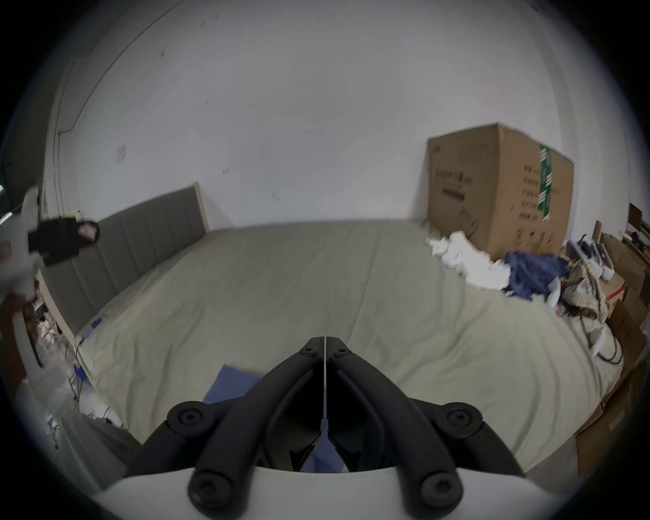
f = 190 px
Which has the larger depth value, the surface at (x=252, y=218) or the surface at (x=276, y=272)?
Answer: the surface at (x=252, y=218)
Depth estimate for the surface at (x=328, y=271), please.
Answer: around 59.2 cm
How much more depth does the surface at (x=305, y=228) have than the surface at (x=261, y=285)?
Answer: around 47.3 cm
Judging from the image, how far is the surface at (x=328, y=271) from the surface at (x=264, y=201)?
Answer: around 79.6 cm
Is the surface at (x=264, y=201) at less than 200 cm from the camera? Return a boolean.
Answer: true
